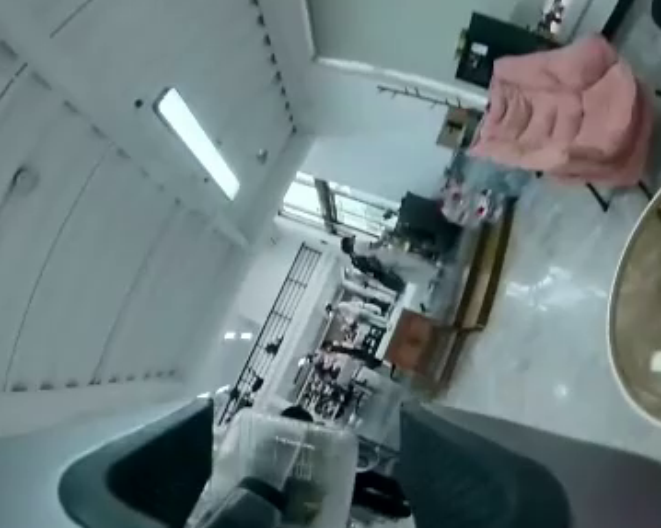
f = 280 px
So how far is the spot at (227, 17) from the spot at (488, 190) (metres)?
It comes to 3.08 m.
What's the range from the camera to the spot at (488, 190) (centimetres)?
Roughly 283 cm from the viewpoint.
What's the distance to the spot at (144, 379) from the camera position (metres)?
2.52 m, roughly.
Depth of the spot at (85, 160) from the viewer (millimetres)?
Depth: 1274 mm.
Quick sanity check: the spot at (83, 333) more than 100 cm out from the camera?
yep
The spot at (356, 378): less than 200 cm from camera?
nope
